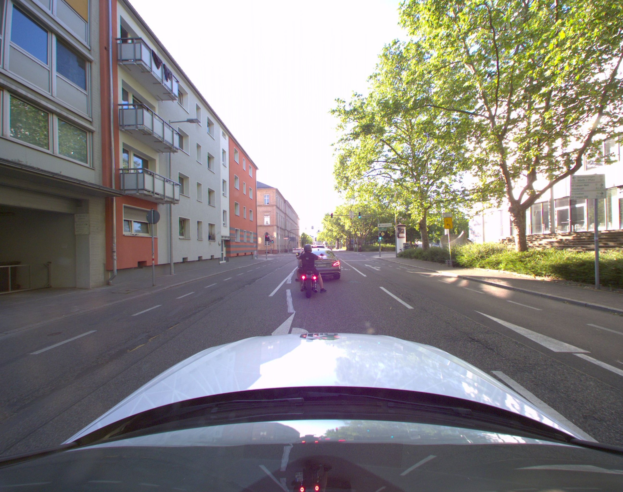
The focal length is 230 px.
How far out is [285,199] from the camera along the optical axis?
59536mm

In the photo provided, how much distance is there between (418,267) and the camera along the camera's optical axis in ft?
52.6

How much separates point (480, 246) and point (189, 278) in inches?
639

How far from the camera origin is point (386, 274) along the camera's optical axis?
1222cm

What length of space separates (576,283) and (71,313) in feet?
50.3

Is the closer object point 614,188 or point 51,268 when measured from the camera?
point 51,268

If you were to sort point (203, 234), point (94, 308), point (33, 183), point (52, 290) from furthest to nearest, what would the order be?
point (203, 234)
point (52, 290)
point (33, 183)
point (94, 308)

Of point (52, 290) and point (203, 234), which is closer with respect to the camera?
point (52, 290)

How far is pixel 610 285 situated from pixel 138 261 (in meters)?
17.7

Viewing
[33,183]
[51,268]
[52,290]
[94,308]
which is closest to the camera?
[94,308]

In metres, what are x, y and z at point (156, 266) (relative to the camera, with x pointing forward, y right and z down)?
(12.39, -8.48, 1.15)

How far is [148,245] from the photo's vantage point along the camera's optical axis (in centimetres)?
1162

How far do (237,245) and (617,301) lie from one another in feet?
79.3

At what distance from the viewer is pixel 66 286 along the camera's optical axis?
9061 mm

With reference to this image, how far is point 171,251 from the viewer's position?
42.9 feet

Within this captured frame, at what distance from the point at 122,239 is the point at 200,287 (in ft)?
13.6

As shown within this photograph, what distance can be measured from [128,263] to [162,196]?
3.94 metres

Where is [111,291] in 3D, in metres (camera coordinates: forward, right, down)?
(8.59, -7.54, 1.70)

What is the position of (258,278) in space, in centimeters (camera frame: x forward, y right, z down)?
(1173, -292, 170)

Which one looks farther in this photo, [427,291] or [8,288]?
[8,288]

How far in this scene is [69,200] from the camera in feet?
28.4

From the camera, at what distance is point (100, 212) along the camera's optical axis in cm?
929

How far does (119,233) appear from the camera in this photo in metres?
9.98
